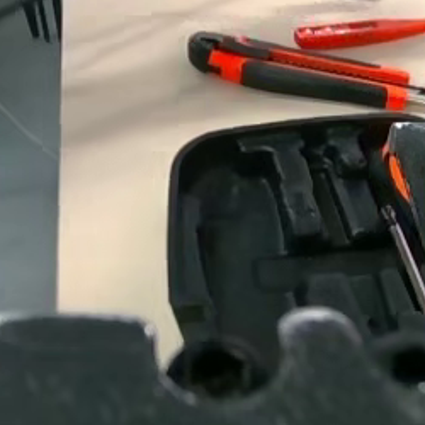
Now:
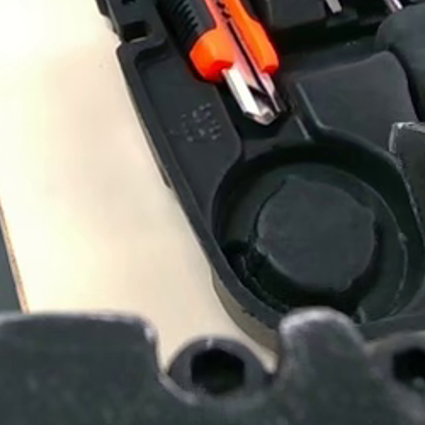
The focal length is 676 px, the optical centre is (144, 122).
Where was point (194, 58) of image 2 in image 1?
hidden
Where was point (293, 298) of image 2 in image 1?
out of view
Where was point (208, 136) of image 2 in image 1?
out of view
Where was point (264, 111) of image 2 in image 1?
out of view
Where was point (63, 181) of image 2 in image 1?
out of view
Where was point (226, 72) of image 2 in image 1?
out of view
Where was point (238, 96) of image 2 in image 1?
out of view
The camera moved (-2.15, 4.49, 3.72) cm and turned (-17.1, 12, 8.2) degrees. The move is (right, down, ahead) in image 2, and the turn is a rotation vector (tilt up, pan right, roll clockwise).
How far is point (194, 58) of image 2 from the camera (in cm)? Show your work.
Match in image 1: hidden, so can't triangulate
Estimated depth ≈ 21.7 cm
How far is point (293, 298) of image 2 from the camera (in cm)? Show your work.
Match in image 1: out of view, so can't triangulate
Estimated depth ≈ 17.8 cm
